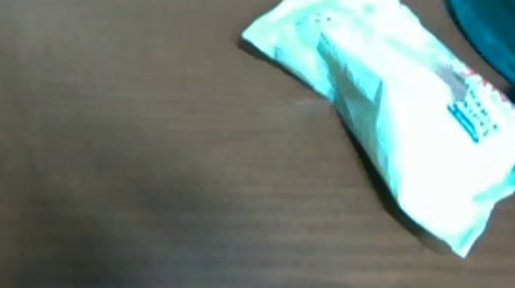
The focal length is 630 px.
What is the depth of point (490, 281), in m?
0.234
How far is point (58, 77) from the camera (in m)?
0.249
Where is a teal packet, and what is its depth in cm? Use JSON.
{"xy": [448, 139], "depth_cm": 22.9}
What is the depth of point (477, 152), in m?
0.230
